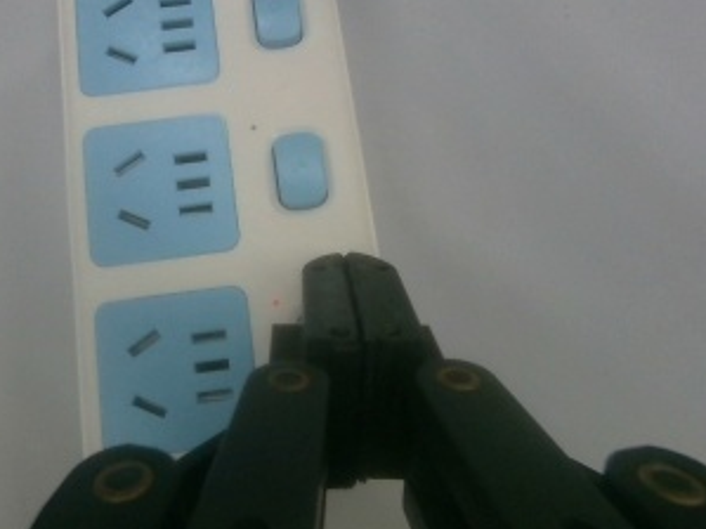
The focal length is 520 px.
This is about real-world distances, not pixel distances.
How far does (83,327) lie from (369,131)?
97 millimetres

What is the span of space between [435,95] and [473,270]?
0.181 feet

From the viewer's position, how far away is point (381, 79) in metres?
0.16

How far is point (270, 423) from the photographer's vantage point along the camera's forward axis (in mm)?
62

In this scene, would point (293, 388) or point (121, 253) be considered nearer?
point (293, 388)

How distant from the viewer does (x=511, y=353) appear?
15.0 centimetres

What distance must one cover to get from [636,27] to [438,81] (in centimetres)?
6.8

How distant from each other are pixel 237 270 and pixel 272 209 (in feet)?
0.05

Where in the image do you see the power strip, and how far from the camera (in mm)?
(190, 216), 115 mm

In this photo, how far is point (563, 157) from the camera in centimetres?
16.3

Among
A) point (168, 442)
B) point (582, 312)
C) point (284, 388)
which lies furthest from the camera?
point (582, 312)

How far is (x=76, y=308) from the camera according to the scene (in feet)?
0.36

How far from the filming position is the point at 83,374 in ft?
0.35

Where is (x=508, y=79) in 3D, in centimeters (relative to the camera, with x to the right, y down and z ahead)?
(4.8, -5.8, 16.5)

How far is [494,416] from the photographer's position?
66 millimetres

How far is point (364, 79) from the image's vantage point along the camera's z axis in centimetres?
15.9

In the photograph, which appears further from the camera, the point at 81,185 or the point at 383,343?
the point at 81,185

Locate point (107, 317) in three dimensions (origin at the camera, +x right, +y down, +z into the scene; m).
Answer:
(-0.055, 0.012, 0.109)
